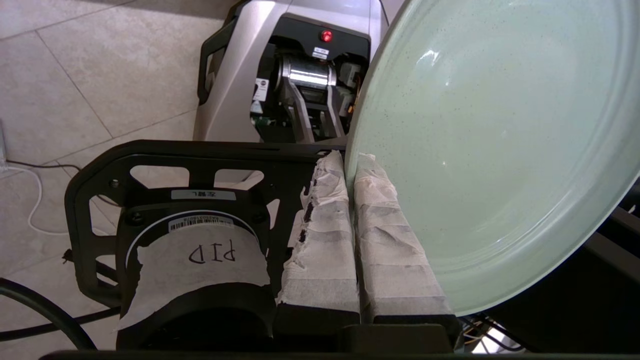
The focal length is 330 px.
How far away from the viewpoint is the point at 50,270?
1.180 m

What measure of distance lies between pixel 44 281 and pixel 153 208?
1.411 m

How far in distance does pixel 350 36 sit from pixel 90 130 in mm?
819

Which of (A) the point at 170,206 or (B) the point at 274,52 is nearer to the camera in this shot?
(A) the point at 170,206

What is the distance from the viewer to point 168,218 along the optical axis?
19.2 cm

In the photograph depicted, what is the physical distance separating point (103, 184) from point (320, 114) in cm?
71.6

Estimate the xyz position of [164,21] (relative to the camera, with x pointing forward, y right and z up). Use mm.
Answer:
(895, -433, 451)

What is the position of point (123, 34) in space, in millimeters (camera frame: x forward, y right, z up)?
(879, -537, 408)

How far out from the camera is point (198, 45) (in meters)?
0.956

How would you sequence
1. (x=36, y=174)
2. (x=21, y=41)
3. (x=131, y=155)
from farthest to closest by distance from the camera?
(x=36, y=174)
(x=21, y=41)
(x=131, y=155)

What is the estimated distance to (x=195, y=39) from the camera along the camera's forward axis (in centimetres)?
94.4

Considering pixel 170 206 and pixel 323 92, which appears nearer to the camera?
pixel 170 206

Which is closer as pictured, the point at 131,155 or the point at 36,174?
the point at 131,155

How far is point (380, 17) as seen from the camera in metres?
0.860

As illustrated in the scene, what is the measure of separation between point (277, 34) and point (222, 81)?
177mm

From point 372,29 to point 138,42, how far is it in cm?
64.7

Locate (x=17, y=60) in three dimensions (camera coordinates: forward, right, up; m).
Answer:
(0.835, -0.783, 0.318)

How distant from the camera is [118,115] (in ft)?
3.222

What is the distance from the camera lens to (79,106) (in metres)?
0.935

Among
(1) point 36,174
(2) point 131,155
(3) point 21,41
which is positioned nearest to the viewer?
(2) point 131,155

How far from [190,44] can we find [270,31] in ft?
1.048

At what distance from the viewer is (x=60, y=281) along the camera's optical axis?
4.002 feet

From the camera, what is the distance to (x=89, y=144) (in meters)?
0.996
